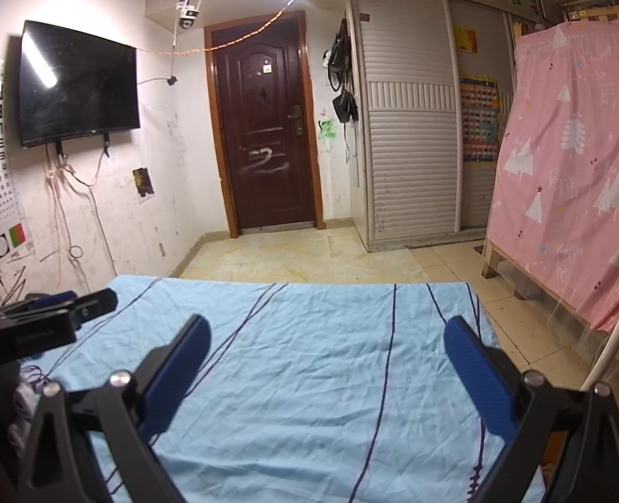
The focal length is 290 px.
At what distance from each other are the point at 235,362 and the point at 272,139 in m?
2.397

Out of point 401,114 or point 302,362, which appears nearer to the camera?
point 302,362

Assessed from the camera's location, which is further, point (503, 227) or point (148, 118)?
point (148, 118)

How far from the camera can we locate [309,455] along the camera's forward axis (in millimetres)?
165

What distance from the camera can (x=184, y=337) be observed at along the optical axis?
0.091 m

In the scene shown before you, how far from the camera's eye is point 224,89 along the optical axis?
7.100 ft

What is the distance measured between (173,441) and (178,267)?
83.32 inches

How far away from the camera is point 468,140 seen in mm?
1798

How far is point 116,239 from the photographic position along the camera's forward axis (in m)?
1.331

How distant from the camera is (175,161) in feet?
7.053

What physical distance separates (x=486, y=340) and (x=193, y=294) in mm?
370

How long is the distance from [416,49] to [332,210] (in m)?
1.597

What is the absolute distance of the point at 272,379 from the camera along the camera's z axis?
0.779 ft

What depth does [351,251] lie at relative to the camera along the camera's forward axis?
2.157 metres

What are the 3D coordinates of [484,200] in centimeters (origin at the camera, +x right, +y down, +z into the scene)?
(142.1, -40.6, 199.3)

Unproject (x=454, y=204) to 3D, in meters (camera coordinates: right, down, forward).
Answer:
(1.101, -0.354, 1.965)

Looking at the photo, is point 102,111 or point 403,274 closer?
point 102,111

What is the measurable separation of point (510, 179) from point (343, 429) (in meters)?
1.580

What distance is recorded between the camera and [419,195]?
1.939 m

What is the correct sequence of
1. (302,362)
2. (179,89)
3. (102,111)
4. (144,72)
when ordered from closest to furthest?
(302,362) < (102,111) < (144,72) < (179,89)

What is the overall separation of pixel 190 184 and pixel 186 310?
2.407 m

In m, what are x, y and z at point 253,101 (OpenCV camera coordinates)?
(-0.509, -1.306, 2.234)

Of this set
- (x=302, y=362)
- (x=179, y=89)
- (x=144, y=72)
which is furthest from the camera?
(x=179, y=89)
